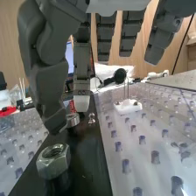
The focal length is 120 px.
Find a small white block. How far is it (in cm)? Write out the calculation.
Location: (128, 106)
Edge pixels: (115, 109), (140, 103)
Size in the image = sqrt((140 - 115)^2 + (109 - 103)^2) = 26 px
Actual size: about 4.0 cm
Depth = focal length * actual size / size in the image = 120 * 4.0 / 26 = 18.5 cm
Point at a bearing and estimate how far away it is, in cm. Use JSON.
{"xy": [73, 120], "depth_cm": 13.7}
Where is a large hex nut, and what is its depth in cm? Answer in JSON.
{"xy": [53, 162], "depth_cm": 6.8}
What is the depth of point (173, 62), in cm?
274.6
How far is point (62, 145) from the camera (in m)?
0.080
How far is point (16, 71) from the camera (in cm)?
253.4
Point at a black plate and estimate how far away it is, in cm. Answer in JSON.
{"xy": [86, 168], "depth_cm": 8.6}
